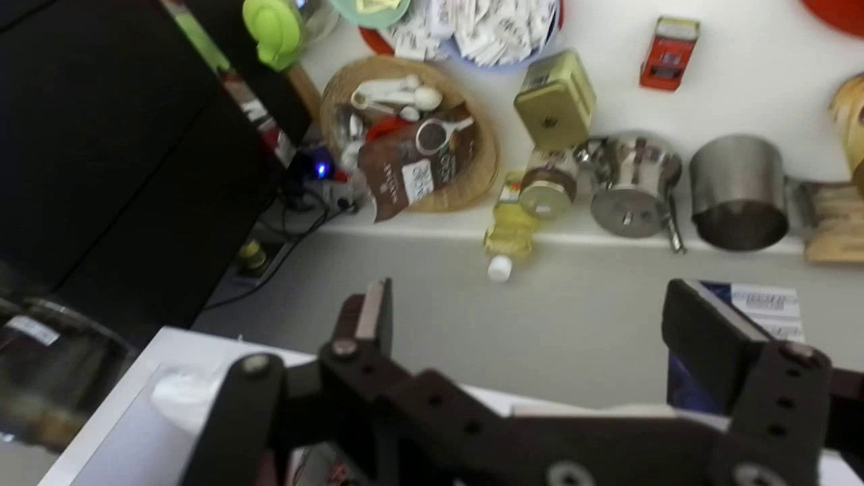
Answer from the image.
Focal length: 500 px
Tell me how long the packet seen at (412,160) is, end to end.
[a] 17.8 centimetres
[b] 30.2 centimetres
Answer:
a
How far is the packet seen at (412,160) from where the picture was taken?
[a] 70.0 centimetres
[b] 37.2 centimetres
Answer:
a
